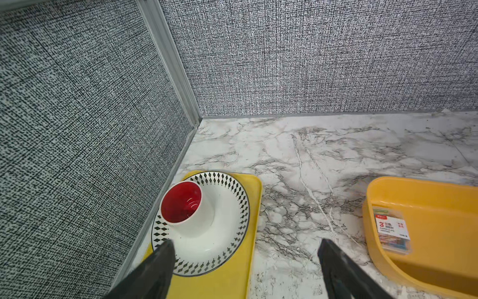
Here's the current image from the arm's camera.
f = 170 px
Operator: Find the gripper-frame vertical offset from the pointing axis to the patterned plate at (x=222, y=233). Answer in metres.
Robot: The gripper should go 0.201 metres down.
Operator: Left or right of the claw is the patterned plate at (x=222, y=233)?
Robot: Confirmed: left.
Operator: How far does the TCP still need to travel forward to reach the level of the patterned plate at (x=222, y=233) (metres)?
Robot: About 0.169 metres along the axis.
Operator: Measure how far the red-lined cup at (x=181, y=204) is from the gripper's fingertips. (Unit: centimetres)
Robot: 28.2 centimetres.
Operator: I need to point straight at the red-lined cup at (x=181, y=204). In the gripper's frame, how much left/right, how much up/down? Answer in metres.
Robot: Move 0.129 metres left and 0.156 metres down.
